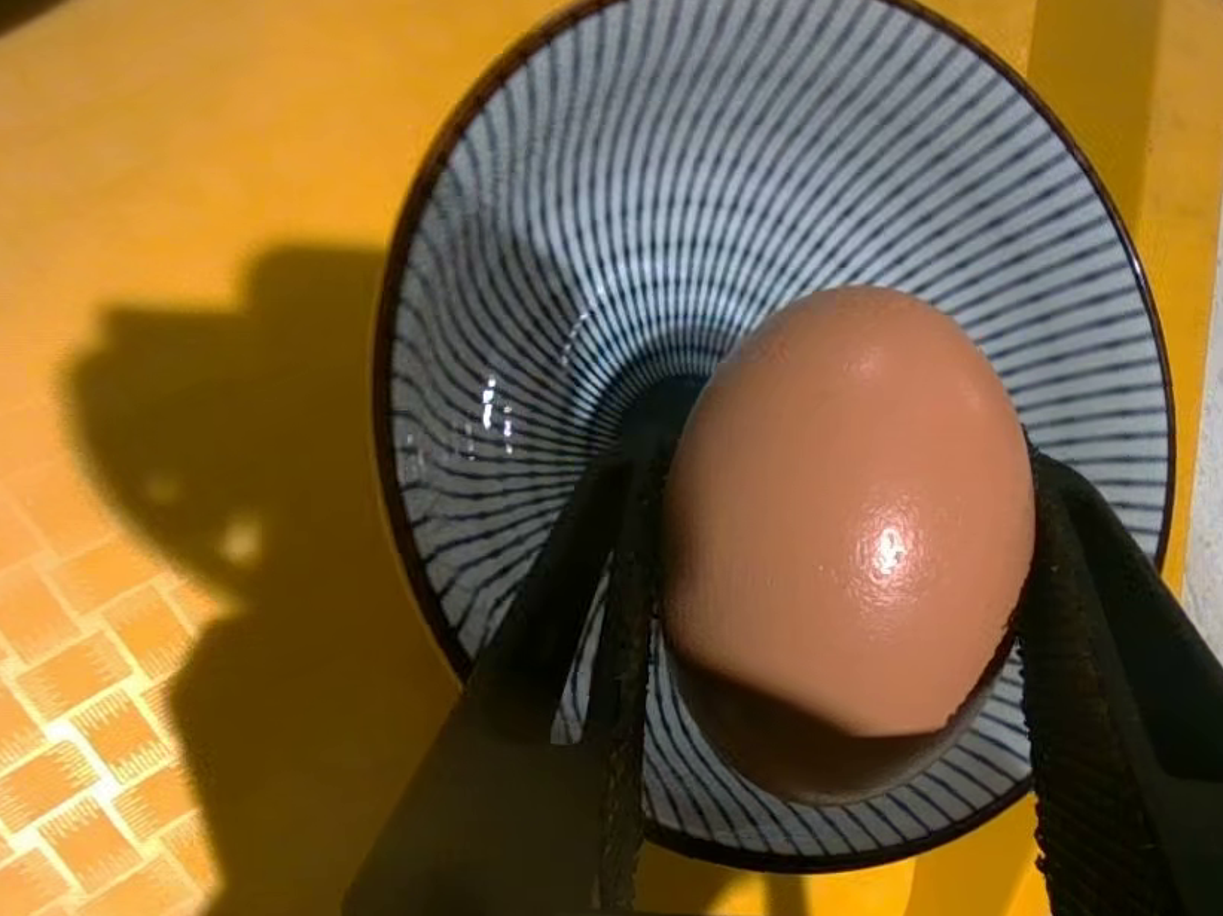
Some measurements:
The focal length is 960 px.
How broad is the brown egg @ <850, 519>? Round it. I'd say 0.04 m.
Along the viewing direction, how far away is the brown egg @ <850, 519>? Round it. 0.10 m, roughly.
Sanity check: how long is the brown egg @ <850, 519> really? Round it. 0.06 m or so.
